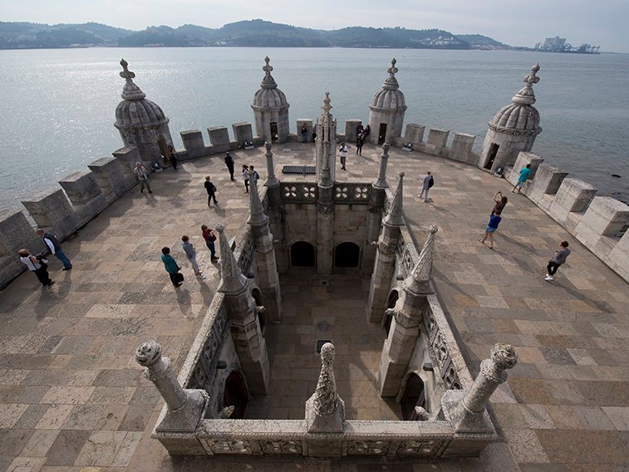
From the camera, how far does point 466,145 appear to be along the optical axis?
63.8 feet

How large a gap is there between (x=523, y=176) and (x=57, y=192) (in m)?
21.2

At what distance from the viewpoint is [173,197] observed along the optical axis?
16.1 meters

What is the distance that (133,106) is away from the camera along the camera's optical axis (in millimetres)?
17331

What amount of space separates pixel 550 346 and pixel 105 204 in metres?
18.6

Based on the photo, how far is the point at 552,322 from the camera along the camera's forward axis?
9.09 m

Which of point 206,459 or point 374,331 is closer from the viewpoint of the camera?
point 206,459

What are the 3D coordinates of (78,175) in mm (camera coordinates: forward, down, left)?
(14140, -2702, 10543)

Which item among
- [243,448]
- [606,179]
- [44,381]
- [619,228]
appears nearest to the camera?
[243,448]

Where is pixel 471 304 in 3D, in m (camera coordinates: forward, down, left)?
(9.65, 2.20, -5.05)

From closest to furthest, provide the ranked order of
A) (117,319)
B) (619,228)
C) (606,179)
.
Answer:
(117,319) < (619,228) < (606,179)

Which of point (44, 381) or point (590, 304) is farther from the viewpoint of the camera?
point (590, 304)

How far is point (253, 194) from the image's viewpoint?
11.2m

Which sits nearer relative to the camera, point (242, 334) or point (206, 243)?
point (242, 334)

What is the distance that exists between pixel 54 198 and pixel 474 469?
1608cm

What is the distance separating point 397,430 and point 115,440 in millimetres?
6052

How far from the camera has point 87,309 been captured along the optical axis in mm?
9736

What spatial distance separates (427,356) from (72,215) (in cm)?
1476

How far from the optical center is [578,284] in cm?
1039

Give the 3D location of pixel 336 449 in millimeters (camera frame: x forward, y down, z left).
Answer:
(6358, 4431, -477)

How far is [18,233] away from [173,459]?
31.3 feet

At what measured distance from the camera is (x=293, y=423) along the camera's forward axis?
6330mm

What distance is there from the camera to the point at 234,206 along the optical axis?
15.0 m
